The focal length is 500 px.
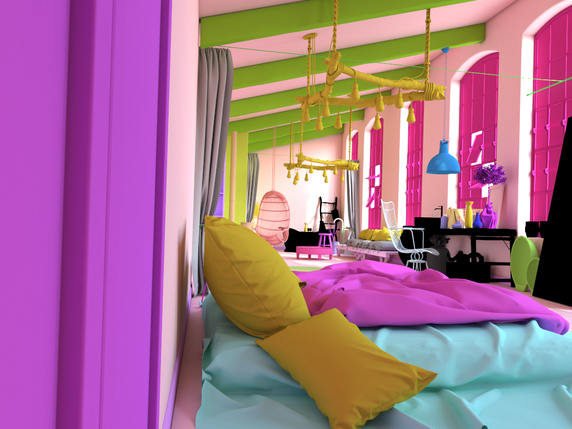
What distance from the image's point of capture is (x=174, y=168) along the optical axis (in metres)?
1.79

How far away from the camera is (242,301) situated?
2.37 m

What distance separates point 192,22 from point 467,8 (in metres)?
5.11

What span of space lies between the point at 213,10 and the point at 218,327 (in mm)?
3711

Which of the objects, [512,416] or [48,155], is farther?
[512,416]

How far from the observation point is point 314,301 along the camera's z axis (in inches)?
112

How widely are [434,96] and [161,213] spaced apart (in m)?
5.05

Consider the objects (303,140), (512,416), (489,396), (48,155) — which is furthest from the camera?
(303,140)

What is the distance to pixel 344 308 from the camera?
8.50 ft

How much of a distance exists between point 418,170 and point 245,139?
4294mm

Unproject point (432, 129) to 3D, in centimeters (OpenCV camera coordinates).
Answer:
(287, -177, 970)

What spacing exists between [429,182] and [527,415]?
805 cm

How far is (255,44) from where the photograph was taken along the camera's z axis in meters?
6.47

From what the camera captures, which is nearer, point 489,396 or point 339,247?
point 489,396

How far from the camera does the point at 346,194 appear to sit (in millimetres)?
15637

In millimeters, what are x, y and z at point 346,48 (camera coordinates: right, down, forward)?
(918, -2618, 7570)

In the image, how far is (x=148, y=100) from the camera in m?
1.09

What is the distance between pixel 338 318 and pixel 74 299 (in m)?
1.92

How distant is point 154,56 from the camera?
1172mm

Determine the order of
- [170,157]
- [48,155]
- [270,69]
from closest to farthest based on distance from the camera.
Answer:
[48,155], [170,157], [270,69]

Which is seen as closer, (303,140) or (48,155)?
(48,155)

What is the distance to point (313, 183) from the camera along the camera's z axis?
1595 cm

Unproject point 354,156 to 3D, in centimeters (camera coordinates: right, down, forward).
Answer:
(215, -200, 1543)
